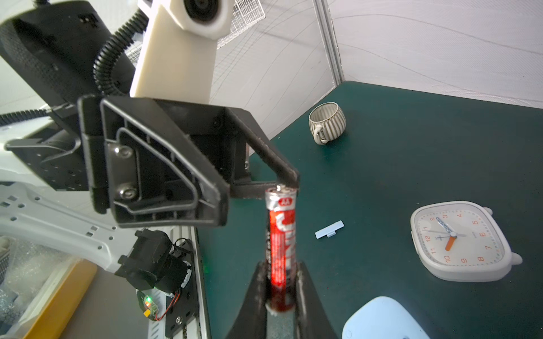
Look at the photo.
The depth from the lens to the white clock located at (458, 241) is 0.253 m.
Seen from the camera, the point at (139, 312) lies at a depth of 0.440 m.
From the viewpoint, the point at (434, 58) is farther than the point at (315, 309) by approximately 0.402 m.
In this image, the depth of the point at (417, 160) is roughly 0.402 m.
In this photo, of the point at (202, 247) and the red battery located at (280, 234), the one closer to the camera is the red battery located at (280, 234).
